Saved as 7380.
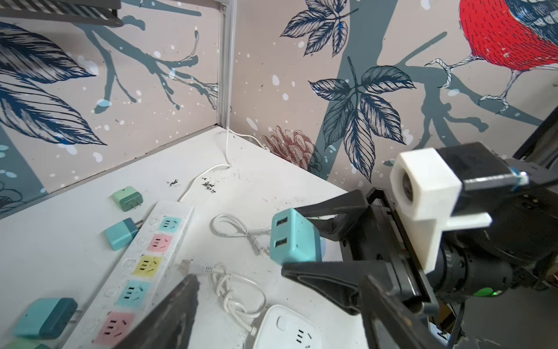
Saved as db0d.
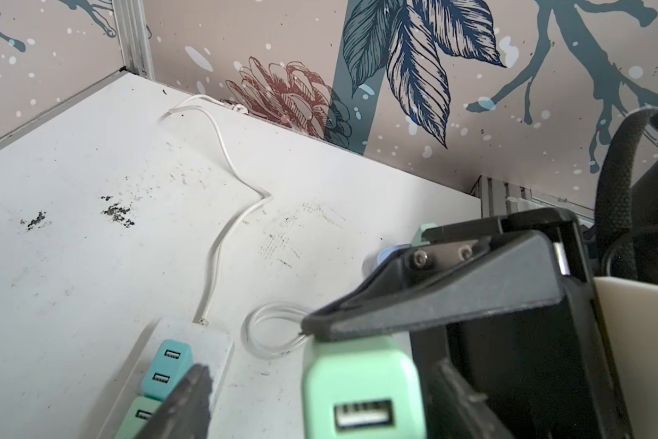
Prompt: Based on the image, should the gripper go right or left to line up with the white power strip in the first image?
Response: left

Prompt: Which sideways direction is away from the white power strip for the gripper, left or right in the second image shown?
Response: right

